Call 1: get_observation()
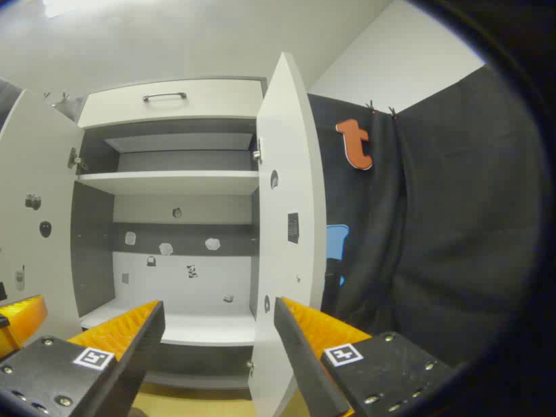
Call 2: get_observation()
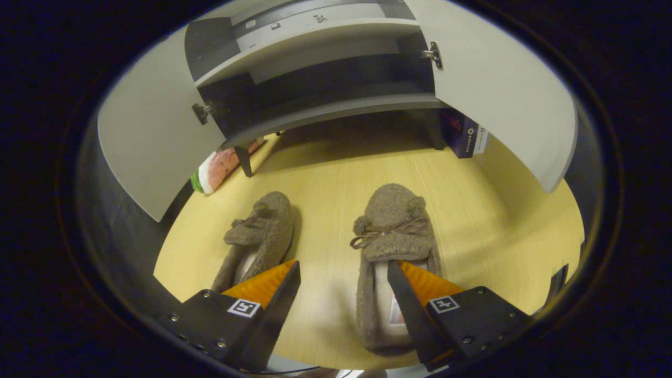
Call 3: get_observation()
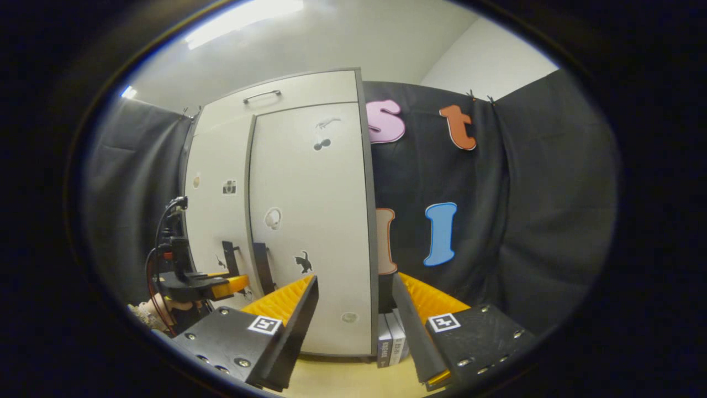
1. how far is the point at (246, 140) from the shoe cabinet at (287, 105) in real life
around 0.134 m
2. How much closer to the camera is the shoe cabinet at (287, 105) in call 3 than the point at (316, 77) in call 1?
1.631 m
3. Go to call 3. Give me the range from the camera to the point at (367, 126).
around 0.339 m
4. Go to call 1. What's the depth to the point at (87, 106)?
around 0.356 m
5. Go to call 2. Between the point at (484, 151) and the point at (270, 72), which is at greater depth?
the point at (270, 72)
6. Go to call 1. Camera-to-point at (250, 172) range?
around 0.467 m
